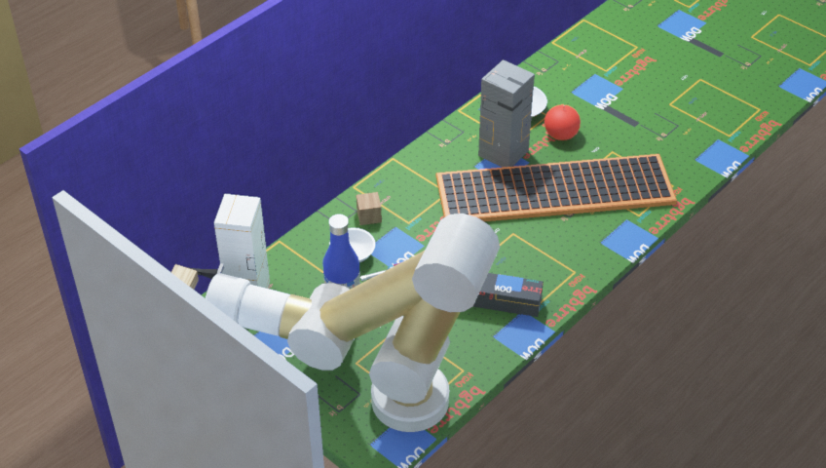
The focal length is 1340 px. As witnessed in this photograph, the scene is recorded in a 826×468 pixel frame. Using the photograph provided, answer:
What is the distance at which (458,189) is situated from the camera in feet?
8.205

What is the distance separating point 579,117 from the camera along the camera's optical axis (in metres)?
2.598

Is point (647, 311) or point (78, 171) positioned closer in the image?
point (78, 171)

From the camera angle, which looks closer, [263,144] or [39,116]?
[263,144]

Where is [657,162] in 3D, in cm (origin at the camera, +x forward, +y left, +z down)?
(255.5, -46.6, -13.7)

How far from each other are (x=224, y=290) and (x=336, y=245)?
0.194 metres

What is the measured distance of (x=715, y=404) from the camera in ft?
10.206

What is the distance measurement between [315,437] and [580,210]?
87.5 centimetres

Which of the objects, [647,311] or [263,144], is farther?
[647,311]

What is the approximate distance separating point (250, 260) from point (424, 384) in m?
0.389

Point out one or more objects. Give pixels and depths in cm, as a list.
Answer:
- cube [368,209]: 243.4 cm
- keyboard [556,188]: 250.6 cm

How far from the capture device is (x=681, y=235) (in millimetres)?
3496

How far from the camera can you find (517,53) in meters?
3.420

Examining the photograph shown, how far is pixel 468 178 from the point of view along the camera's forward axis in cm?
252.1

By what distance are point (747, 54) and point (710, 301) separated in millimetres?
756

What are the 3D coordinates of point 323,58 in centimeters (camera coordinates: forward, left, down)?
(281.1, 18.7, -37.0)

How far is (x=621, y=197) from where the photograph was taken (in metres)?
2.485

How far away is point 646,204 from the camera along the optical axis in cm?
248.2
